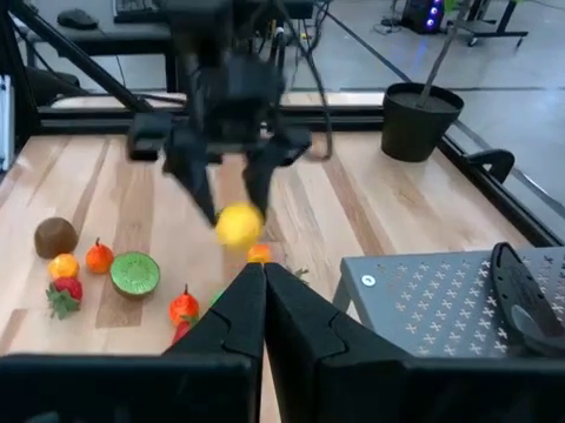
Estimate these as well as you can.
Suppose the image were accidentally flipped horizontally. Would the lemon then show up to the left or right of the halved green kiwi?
left
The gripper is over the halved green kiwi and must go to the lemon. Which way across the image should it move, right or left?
right
